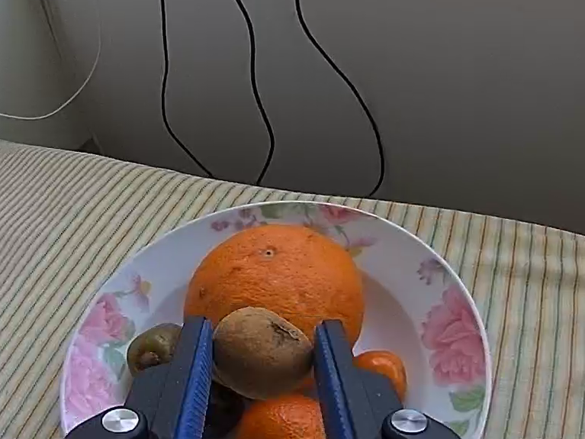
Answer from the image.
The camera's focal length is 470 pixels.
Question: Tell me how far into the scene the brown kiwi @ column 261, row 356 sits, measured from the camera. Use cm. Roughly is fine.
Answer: 11

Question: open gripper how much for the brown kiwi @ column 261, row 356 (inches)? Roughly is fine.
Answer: 1

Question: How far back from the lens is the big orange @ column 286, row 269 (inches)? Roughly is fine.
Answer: 7

